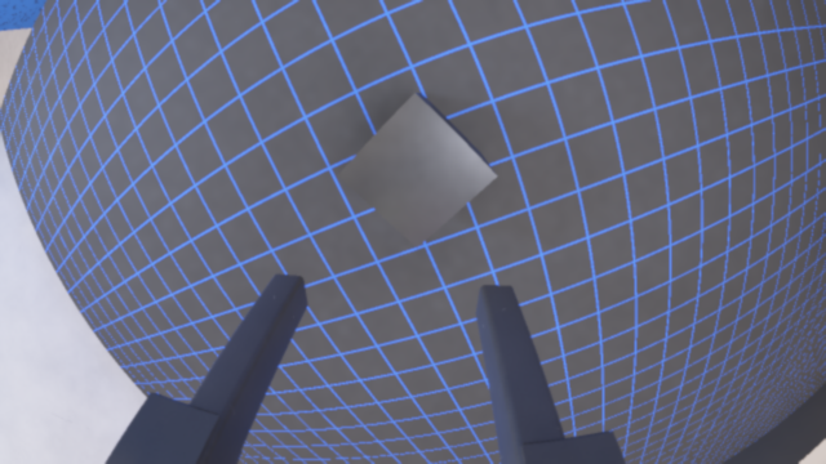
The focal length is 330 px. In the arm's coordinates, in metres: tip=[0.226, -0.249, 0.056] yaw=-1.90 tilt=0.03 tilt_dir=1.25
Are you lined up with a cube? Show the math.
Cube: pixel (418, 170)
Where the gripper would land: (408, 215)
Error right in the picture ~ 0.007 m
Error up in the picture ~ 0.039 m
Picture right, in the arm's axes = (cos(yaw), sin(yaw)) = (cos(-1.90), sin(-1.90)) = (-0.323, -0.946)
Picture up, in the arm's axes = (-sin(yaw), cos(yaw)) = (0.946, -0.323)
Move = error right * picture right + error up * picture up = 0.007 * (-0.323, -0.946) + 0.039 * (0.946, -0.323) = (0.035, -0.019) m
Target = tip + move = (0.226, -0.249) + (0.035, -0.019) = (0.261, -0.268) m
Distance to move = sqrt(0.035**2 + (-0.019)**2) = 0.040 m
Lined up (within 0.02 m)? 0.040 >= 0.02, so no
